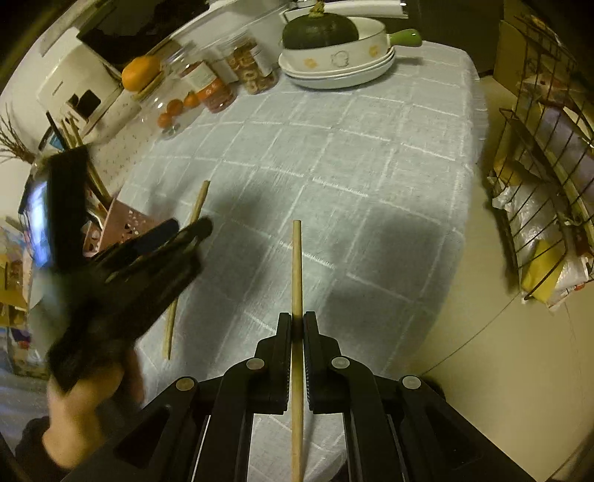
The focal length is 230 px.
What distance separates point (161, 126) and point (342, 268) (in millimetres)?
472

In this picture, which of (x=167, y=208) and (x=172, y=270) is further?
(x=167, y=208)

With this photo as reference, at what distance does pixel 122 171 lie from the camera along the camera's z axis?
1.792 ft

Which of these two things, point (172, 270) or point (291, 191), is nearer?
point (172, 270)

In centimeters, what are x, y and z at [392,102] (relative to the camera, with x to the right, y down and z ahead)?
(11.4, -19.1, 21.0)

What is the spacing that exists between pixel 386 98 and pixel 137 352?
0.485 metres

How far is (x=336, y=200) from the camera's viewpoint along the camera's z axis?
0.206 metres

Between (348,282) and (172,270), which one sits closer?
(172,270)

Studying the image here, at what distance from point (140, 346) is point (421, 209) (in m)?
0.385

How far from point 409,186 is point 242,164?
196mm

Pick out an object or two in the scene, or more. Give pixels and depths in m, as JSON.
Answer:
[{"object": "single wooden chopstick", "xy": [296, 267], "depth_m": 0.134}]

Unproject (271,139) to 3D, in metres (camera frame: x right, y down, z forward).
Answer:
(-0.034, -0.151, 0.257)

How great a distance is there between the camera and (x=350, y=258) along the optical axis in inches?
7.40

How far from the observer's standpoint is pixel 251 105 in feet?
0.979

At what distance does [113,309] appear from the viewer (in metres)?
0.076

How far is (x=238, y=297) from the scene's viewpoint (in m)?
0.215

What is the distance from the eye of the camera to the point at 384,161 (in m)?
0.197

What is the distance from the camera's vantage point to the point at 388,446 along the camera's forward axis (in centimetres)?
3.9
